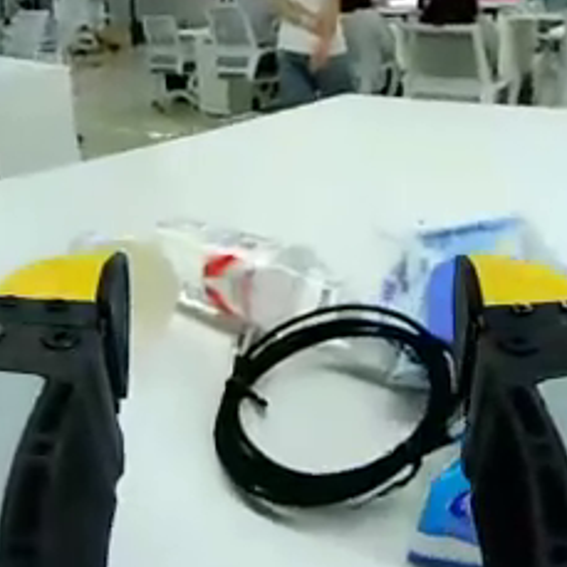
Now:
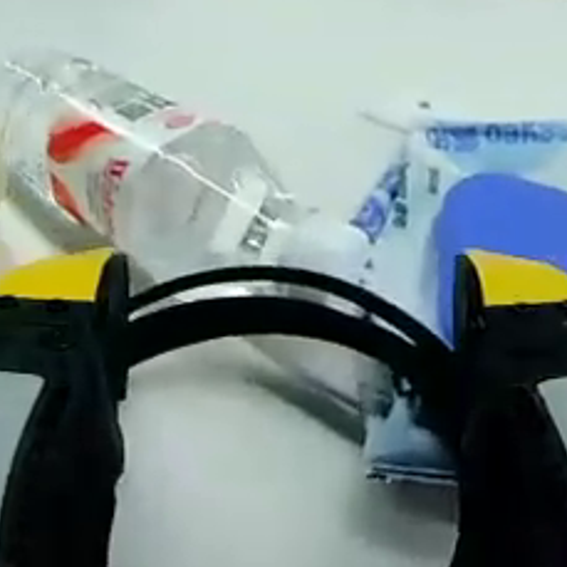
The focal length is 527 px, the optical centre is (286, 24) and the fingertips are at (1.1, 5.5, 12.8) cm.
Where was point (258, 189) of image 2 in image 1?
[320, 275]
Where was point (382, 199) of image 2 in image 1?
[393, 279]
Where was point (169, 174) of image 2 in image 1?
[277, 275]
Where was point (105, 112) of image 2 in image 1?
[233, 249]
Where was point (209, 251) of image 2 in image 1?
[302, 309]
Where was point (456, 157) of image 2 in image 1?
[440, 250]
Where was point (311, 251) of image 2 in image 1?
[353, 296]
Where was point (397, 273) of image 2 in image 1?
[404, 309]
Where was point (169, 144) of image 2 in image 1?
[274, 260]
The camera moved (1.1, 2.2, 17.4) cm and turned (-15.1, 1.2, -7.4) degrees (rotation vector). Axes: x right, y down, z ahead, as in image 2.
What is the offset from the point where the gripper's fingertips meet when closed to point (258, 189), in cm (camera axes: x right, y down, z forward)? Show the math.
Match in image 1: (320, 275)
Lens distortion: too large to triangulate
Depth ≈ 17.2 cm
Right of the camera ≈ -1.0 cm
Down from the camera ≈ 5.6 cm
From the fingertips = (right, down, depth) - fingertips = (-1.0, 5.6, 17.2) - (1.1, 5.5, 12.8) = (-2.1, 0.1, 4.4) cm
Between the fingers? no
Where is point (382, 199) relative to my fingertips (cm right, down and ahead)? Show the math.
Match in image 1: (393, 279)
Lens distortion: too large to triangulate
Depth ≈ 22.1 cm
Right of the camera ≈ 4.2 cm
Down from the camera ≈ 7.7 cm
From the fingertips = (right, down, depth) - fingertips = (4.2, 7.7, 22.1) - (1.1, 5.5, 12.8) = (3.1, 2.2, 9.3) cm
Between the fingers? no
